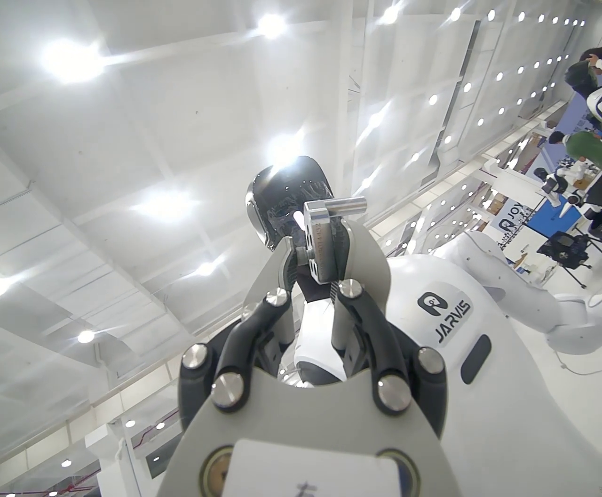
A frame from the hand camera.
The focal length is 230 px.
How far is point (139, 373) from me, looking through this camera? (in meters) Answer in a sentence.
The camera sees point (139, 373) at a depth of 3.725 meters.
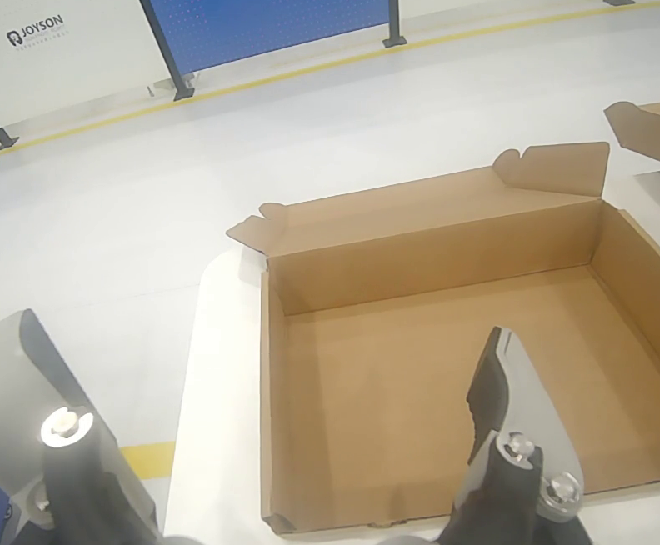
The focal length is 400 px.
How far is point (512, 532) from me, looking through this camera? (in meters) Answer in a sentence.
The camera sees point (512, 532) at a depth of 0.067 meters.
